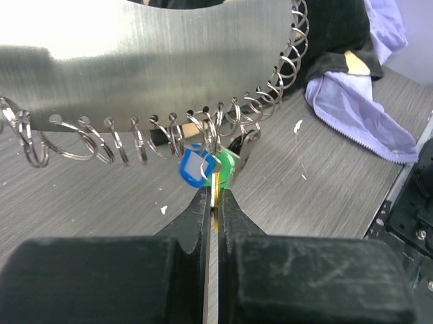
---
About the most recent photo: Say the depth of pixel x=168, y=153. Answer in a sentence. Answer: Pixel x=168, y=153 appears at a camera distance of 349mm.
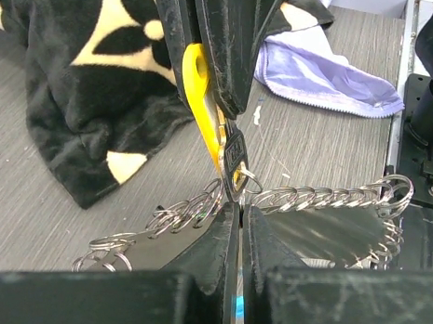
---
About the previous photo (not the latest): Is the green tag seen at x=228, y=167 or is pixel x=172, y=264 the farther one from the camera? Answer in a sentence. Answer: Between the green tag seen at x=228, y=167 and pixel x=172, y=264, the more distant from the lens is the green tag seen at x=228, y=167.
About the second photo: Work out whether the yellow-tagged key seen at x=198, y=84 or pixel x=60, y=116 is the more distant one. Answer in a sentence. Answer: Comparing how far the yellow-tagged key seen at x=198, y=84 and pixel x=60, y=116 are from the camera, the farther is pixel x=60, y=116.
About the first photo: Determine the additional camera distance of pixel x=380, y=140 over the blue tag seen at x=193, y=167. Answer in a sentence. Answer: The range offset of pixel x=380, y=140 beyond the blue tag seen at x=193, y=167 is 229mm.
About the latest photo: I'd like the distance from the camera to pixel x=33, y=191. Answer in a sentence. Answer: In camera coordinates, pixel x=33, y=191 has a depth of 374mm.
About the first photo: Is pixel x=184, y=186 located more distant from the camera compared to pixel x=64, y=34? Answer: Yep
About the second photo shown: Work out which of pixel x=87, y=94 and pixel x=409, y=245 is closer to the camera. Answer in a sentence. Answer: Pixel x=87, y=94 and pixel x=409, y=245 differ in depth, and the closer of them is pixel x=409, y=245.
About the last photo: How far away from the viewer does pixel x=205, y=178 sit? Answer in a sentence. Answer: The distance between the lens and pixel x=205, y=178 is 376mm.
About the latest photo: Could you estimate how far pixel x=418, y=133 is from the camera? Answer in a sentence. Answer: The depth of pixel x=418, y=133 is 377mm.
